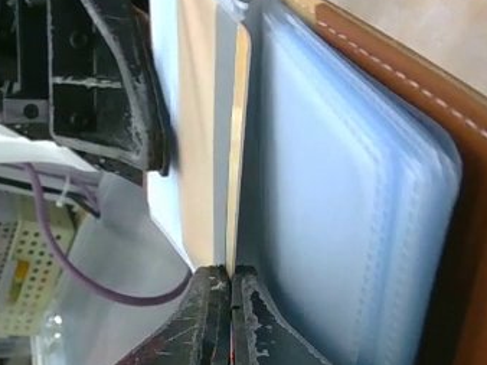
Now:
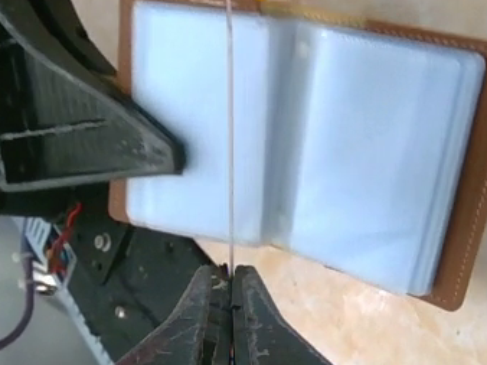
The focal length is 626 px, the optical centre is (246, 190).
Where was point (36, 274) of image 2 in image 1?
hidden
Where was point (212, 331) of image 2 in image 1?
on the gripper
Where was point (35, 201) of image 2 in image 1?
hidden
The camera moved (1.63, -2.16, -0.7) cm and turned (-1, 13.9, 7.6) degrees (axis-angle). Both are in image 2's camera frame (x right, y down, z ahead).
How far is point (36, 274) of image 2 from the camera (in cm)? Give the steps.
Same point in image 1: hidden, so can't triangulate
Depth by eye: about 54.8 cm
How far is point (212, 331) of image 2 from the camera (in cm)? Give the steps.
Same point in image 1: it moves with the camera, so can't triangulate
Depth by eye: about 10.0 cm
